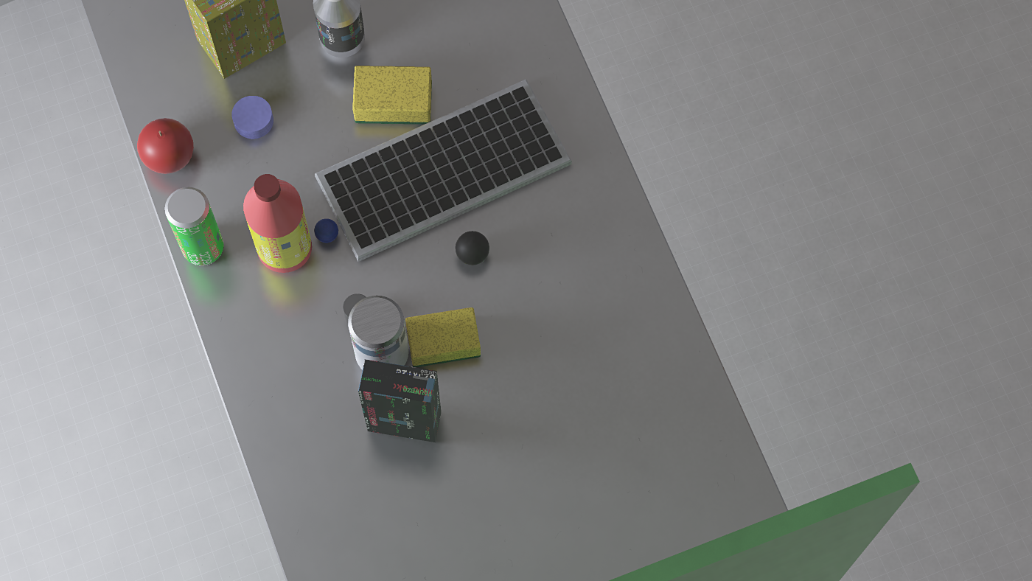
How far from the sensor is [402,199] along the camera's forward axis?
95.13 inches

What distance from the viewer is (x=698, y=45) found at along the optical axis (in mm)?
3422

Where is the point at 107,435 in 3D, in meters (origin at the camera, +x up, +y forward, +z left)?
(-0.240, 3.166, 0.676)

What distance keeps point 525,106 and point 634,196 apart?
18.2cm

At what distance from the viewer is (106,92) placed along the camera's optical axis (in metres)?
3.383

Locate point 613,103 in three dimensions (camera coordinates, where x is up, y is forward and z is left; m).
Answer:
(0.331, 3.381, -0.173)

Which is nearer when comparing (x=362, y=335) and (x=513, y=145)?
(x=362, y=335)

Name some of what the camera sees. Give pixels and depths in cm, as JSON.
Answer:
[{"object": "can", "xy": [378, 331], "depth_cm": 224.1}, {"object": "ball", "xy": [326, 230], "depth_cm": 238.4}]

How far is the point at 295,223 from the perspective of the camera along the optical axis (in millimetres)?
2279

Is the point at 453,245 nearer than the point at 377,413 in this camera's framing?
No

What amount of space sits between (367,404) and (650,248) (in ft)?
1.429

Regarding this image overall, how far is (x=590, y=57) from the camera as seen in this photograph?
11.195ft

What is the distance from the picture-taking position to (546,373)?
2.352 metres

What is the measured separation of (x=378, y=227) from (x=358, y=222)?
2.6cm

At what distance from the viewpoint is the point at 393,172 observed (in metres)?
2.426

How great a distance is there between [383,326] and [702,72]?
133.0 centimetres

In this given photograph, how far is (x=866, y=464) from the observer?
124.29 inches

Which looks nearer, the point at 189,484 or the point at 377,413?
the point at 377,413
